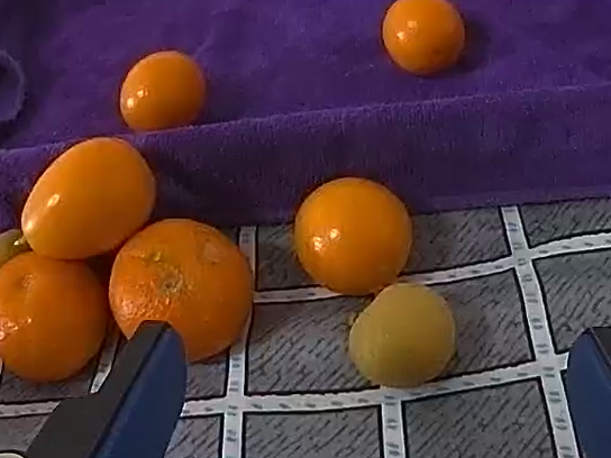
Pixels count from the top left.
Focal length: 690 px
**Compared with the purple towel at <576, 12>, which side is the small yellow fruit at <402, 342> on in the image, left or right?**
left

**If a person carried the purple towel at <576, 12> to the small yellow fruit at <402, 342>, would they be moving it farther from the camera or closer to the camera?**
closer

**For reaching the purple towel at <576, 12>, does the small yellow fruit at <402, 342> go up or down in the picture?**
up

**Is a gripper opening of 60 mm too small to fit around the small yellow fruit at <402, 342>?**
nope

